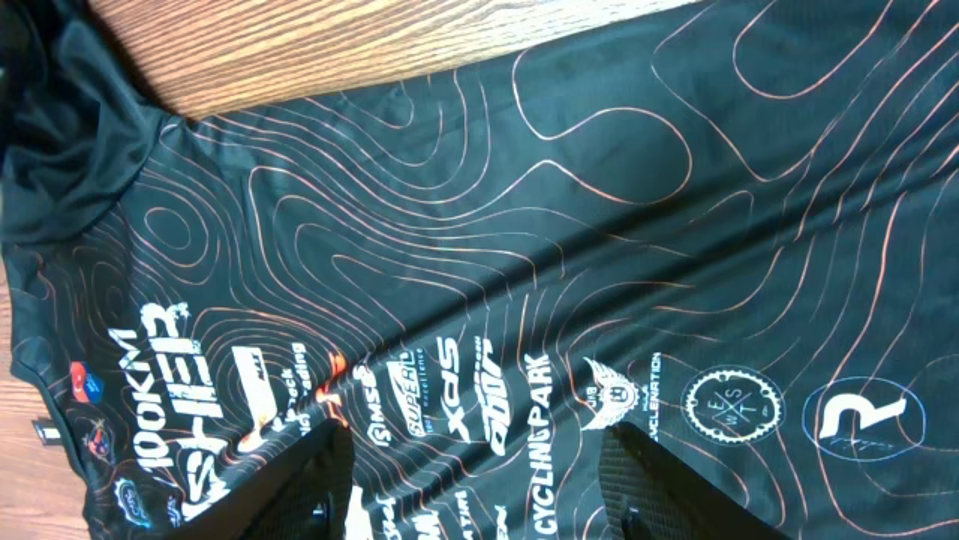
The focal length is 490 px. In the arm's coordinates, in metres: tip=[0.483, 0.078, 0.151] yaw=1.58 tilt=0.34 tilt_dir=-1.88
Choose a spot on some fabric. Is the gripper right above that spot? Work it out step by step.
Fabric: at (588, 233)
Going straight down, the gripper lands at: (579, 241)
Gap right in the picture ≈ 0.004 m
Gap up in the picture ≈ 0.005 m
Picture right, in the arm's axes = (cos(yaw), sin(yaw)) = (cos(1.58), sin(1.58)) = (-0.009, 1.000)
Picture up, in the arm's axes = (-sin(yaw), cos(yaw)) = (-1.000, -0.009)
Move = gap right × picture right + gap up × picture up = 0.004 × (-0.009, 1.000) + 0.005 × (-1.000, -0.009) = (-0.005, 0.004) m
New position = tip + move = (0.483, 0.078) + (-0.005, 0.004) = (0.478, 0.082) m
Length of the move = √((-0.005)² + 0.004²) = 0.006 m
Lined up (within 0.02 m)? 0.006 < 0.02, so yes
